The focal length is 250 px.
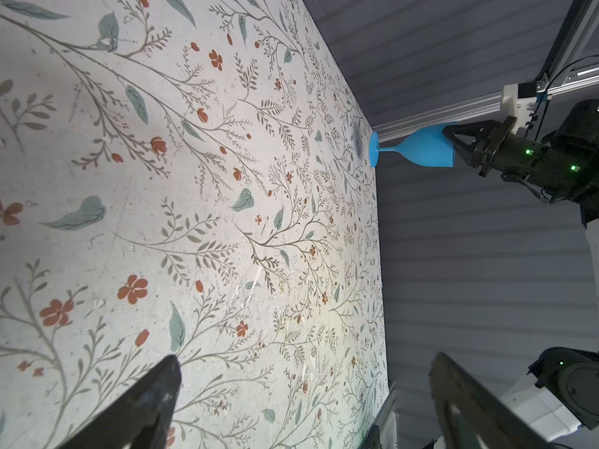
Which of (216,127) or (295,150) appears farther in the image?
(295,150)

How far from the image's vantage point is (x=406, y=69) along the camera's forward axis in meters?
0.615

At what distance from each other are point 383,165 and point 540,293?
51.5cm

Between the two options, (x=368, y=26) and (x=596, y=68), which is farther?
(x=596, y=68)

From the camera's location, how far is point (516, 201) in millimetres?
644

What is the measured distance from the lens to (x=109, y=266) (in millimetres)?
150

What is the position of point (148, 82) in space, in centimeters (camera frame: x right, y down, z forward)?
(-10.7, -9.5, 18.1)

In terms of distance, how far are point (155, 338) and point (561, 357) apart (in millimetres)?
512

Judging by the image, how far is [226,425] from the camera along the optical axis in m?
0.210

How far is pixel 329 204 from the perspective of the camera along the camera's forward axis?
43.8cm

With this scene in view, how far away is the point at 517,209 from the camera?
2.095ft

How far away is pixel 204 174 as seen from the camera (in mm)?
215

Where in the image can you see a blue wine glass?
(425,150)

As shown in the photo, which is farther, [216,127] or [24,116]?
[216,127]

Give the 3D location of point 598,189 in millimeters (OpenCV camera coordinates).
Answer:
(417, -46, 340)

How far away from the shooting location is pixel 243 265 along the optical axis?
0.800 feet

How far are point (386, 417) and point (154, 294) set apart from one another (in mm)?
664

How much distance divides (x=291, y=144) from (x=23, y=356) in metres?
0.301
